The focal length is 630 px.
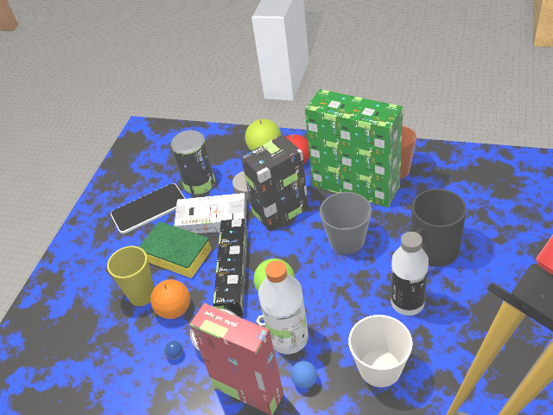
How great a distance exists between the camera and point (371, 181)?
1163mm

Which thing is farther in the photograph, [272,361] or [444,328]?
[444,328]

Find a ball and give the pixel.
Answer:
(303, 374)

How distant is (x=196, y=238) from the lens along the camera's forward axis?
1.148 metres

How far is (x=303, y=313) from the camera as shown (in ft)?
3.154

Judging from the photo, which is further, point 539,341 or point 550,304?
point 539,341

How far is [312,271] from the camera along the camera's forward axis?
43.70 inches

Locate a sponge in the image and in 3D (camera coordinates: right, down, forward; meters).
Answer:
(175,249), at (-0.182, 0.076, 1.135)

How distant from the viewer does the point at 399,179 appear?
1209 mm

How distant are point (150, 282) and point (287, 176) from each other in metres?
0.302

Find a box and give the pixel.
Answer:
(209,212)

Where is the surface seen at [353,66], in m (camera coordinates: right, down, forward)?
(0.309, -0.566, 2.545)

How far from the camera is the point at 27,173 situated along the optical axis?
2.327m

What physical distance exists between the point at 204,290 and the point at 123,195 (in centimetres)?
31.7

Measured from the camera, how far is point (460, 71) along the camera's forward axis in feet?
8.002

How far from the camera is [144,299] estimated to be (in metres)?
1.088

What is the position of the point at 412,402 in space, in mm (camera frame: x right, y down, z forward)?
(198, 284, 928)

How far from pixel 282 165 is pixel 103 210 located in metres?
0.412

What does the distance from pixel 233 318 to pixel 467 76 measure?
6.118ft
